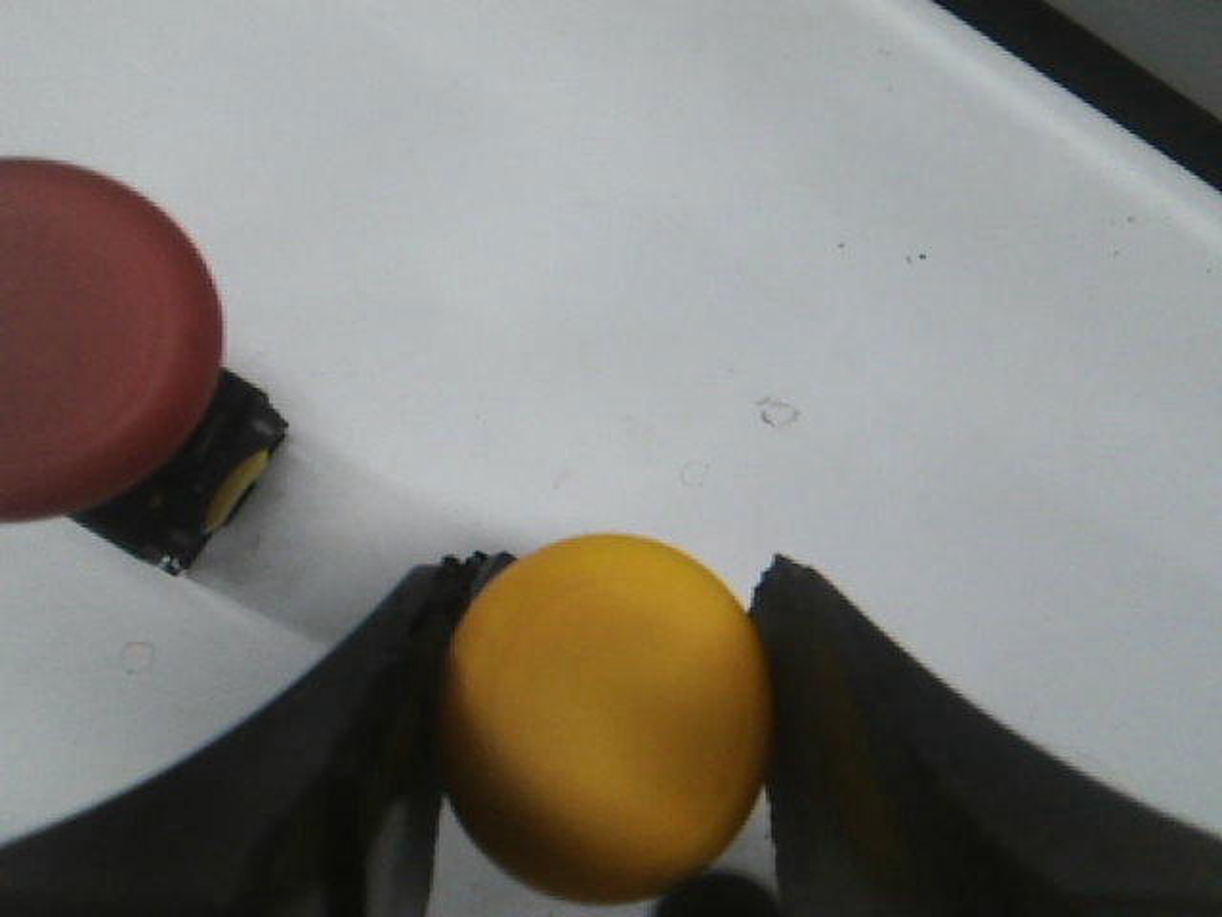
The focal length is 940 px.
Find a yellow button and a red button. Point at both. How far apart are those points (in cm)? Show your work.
Yellow button: at (608, 707), depth: about 10.1 cm
Red button: at (107, 295), depth: about 9.9 cm
Offset in the image plane: about 6.8 cm
Depth offset = 10.1 - 9.9 = 0.2 cm
Distance = sqrt(offset in the image plane^2 + depth offset^2) = sqrt(6.8^2 + 0.2^2) = 6.8 cm
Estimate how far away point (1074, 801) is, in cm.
6.6
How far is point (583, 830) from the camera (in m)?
0.10
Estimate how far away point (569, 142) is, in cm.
20.2
